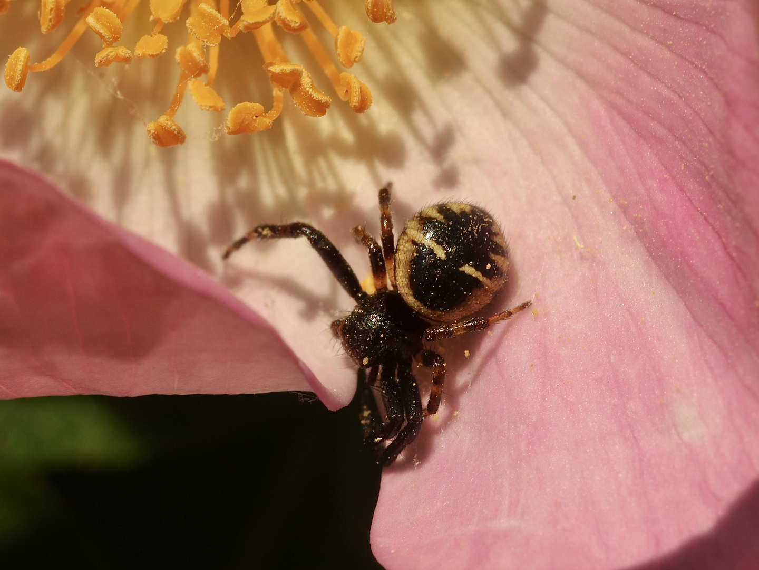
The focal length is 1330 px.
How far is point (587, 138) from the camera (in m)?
0.058
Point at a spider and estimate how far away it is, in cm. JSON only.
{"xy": [412, 302], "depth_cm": 5.9}
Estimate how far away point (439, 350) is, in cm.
6.1
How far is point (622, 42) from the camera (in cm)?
5.7
